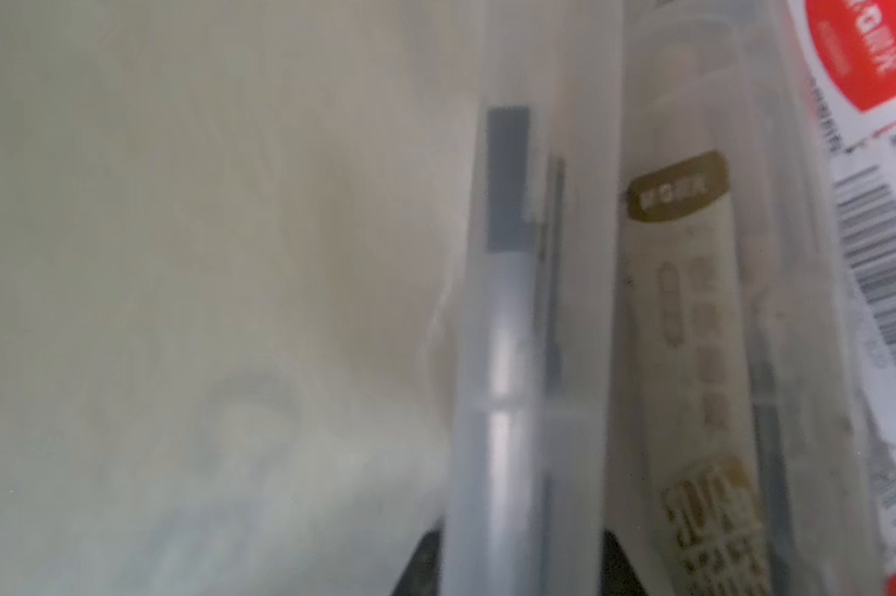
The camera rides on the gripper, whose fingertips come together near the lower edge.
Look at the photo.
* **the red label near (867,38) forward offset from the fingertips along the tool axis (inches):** 1.0
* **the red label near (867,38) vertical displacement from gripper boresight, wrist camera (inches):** up by 3.2
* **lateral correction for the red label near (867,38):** right
